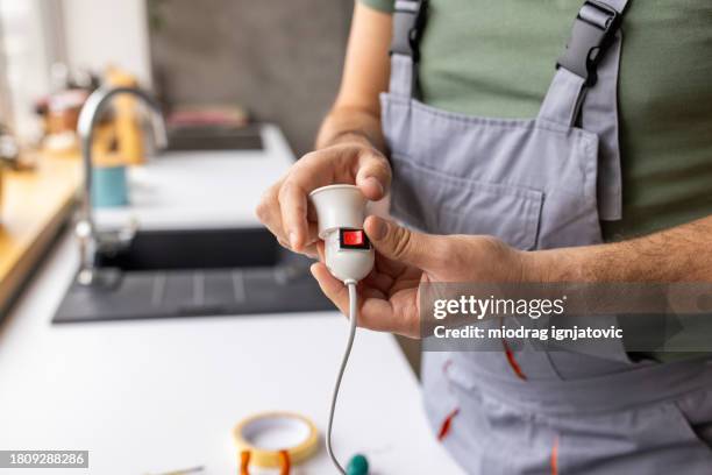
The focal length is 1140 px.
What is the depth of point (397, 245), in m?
1.21
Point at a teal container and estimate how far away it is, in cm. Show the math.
Position in the image: (109, 186)
Opposite edges: (109, 167), (109, 206)
Span in pixels = 206 - 167 = 39 px
True span ~ 8.1 cm
Distance = focal length * true span / span in pixels = 1140 * 8.1 / 39 = 236.8 cm
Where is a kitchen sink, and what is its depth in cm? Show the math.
Position in the image: (194, 277)
Opposite edges: (69, 289), (308, 273)
Span in pixels = sqrt((308 - 69)**2 + (289 - 273)**2) = 240 px
True span ~ 41.4 cm
Distance = focal length * true span / span in pixels = 1140 * 41.4 / 240 = 196.7 cm
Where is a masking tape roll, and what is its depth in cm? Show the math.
Position in the image: (275, 437)
Opposite edges: (234, 437), (318, 438)
Span in pixels = sqrt((318 - 234)**2 + (438 - 437)**2) = 84 px
True span ~ 10.7 cm
Distance = focal length * true span / span in pixels = 1140 * 10.7 / 84 = 145.2 cm
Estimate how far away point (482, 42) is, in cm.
142.4
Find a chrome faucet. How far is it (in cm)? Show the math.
Position in the image: (86, 155)
Opposite edges: (82, 283), (121, 87)
Span in pixels = sqrt((121 - 82)**2 + (283 - 87)**2) = 200 px
True span ~ 33.4 cm
Distance = focal length * true span / span in pixels = 1140 * 33.4 / 200 = 190.4 cm
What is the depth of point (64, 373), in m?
1.62
